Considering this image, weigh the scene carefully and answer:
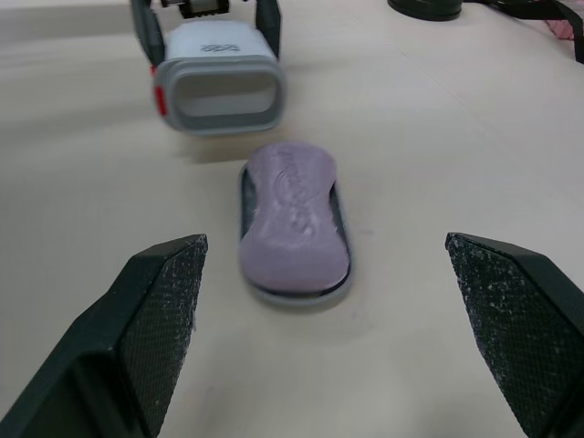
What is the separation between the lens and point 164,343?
0.072 meters

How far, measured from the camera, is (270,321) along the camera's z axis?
0.146 m

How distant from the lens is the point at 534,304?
6.6 centimetres

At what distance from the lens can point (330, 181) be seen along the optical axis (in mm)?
177

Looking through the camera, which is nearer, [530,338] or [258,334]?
[530,338]

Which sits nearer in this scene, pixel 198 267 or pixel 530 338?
pixel 530 338

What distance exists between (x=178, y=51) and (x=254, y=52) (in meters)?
0.039

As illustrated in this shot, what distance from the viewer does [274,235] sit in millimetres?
146

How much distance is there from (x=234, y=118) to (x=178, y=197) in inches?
2.08

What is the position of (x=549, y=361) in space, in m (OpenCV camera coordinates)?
(0.046, 0.025, 0.063)

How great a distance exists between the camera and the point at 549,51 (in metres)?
0.369

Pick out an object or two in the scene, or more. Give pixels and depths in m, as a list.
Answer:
- flat grey drainer [339, 214]: 0.182 m

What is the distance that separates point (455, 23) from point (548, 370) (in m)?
0.445

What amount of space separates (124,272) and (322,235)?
9.1 centimetres

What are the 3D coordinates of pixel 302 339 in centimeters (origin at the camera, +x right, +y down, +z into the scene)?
(0.3, 4.8, 14.2)

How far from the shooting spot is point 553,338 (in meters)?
0.062

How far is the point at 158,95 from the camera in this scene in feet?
0.584
